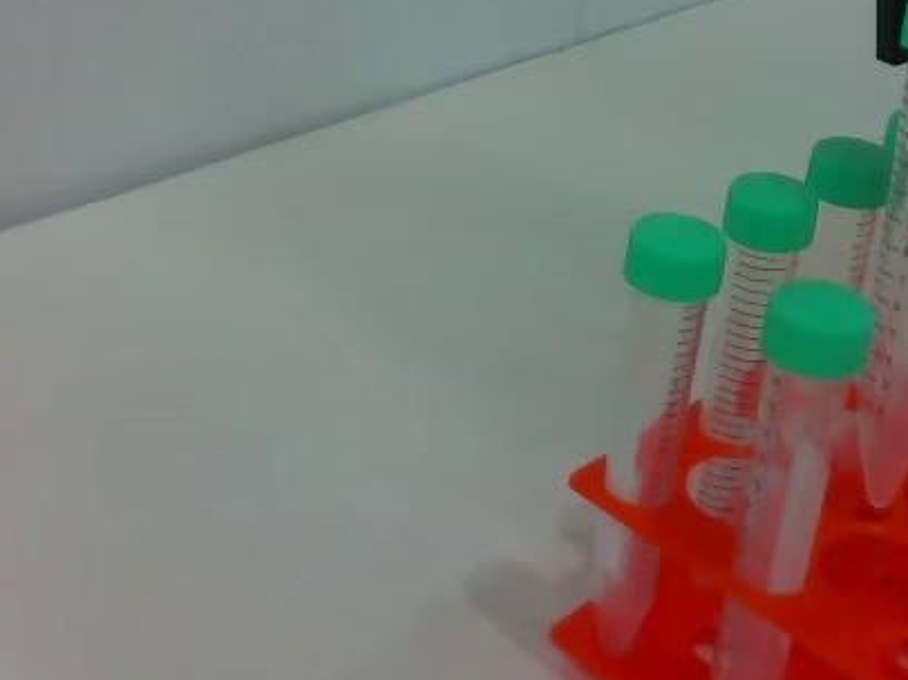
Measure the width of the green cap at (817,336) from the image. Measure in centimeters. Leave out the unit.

2.0

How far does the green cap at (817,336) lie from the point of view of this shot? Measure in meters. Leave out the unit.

0.253

